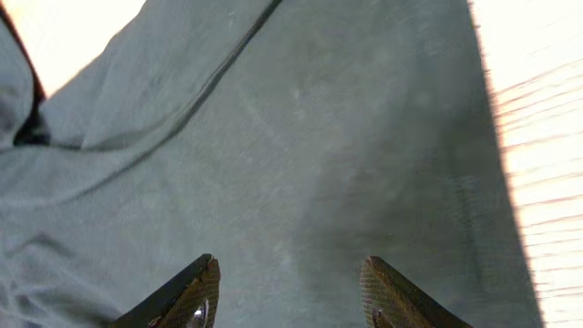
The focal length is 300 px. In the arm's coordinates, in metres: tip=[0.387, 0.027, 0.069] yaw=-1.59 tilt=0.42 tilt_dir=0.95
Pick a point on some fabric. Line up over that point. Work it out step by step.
Fabric: pixel (304, 162)
Going straight down, the gripper lands at: (337, 199)
Error right in the picture ≈ -0.019 m
Error up in the picture ≈ 0.020 m
Picture right, in the arm's axes = (cos(yaw), sin(yaw)) = (cos(-1.59), sin(-1.59)) = (-0.019, -1.000)
Picture up, in the arm's axes = (-sin(yaw), cos(yaw)) = (1.000, -0.019)
Move = error right · picture right + error up · picture up = -0.019 · (-0.019, -1.000) + 0.020 · (1.000, -0.019) = (0.020, 0.019) m
Goal = tip + move = (0.387, 0.027) + (0.020, 0.019) = (0.407, 0.046) m
Distance to move = √(0.020² + 0.019²) = 0.028 m
Lined up before moving (within 0.02 m)? 0.028 ≥ 0.02, so no
